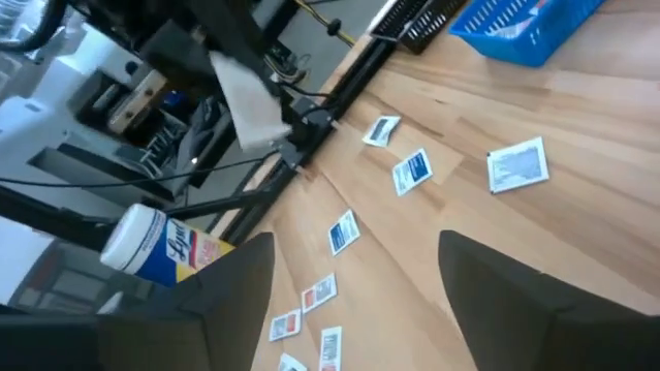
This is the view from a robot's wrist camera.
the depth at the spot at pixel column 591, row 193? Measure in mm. Around 255 mm.
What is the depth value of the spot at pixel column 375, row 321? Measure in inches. I'd say 13.4 in.
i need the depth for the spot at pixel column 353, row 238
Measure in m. Roughly 0.432 m.
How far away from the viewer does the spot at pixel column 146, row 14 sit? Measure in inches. I'd estimate 8.1 in.
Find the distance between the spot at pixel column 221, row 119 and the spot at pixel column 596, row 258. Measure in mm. Close to 1068 mm.
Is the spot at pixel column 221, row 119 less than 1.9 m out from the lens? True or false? True
